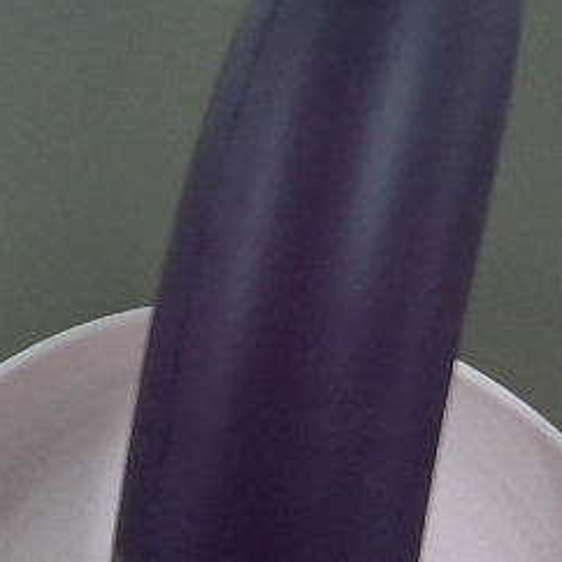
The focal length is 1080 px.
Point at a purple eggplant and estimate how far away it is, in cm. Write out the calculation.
Location: (300, 351)
Edge pixels: (155, 316), (452, 368)
Span in pixels = √((452 − 155)² + (368 − 316)²) = 302 px
Physical span ≈ 2.7 cm
Depth = focal length × physical span / span in pixels = 1080 × 2.7 / 302 = 9.7 cm
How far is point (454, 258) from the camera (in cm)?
9.3
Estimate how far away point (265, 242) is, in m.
0.09
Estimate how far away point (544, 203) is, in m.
0.26
